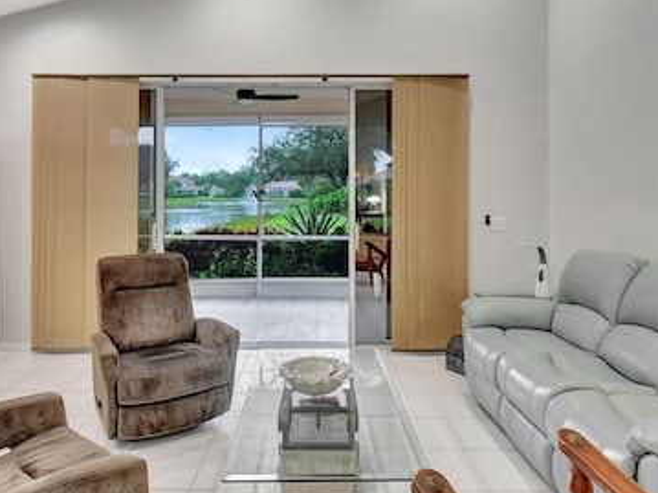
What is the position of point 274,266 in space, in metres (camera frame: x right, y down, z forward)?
(-0.75, 0.24, 6.65)

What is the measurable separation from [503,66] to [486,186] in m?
1.03

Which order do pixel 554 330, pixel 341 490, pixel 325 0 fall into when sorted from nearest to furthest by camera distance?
pixel 341 490, pixel 554 330, pixel 325 0

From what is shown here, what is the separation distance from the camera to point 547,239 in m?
4.31

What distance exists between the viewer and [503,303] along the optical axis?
11.5ft

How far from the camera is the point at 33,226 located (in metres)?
4.21

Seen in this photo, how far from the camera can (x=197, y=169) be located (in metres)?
6.20

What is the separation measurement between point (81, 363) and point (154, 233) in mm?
1229

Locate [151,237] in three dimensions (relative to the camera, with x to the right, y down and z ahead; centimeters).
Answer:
(-164, -10, 449)

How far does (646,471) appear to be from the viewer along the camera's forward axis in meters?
1.73

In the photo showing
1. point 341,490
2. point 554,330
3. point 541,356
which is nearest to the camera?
point 341,490

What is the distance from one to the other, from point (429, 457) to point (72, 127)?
3.79 meters

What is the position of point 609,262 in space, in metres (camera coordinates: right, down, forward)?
(1.73, 0.09, 3.11)

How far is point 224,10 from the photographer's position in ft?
13.4

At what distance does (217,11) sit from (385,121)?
69.7 inches

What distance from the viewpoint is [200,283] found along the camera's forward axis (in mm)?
6702

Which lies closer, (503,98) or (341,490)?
(341,490)

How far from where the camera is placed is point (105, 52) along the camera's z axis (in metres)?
4.10

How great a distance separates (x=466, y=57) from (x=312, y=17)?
1.38 metres

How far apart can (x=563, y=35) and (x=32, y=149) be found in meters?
4.57

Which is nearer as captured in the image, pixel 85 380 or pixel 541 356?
pixel 541 356

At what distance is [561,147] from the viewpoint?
4.00 meters

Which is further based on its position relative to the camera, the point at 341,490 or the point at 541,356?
the point at 541,356
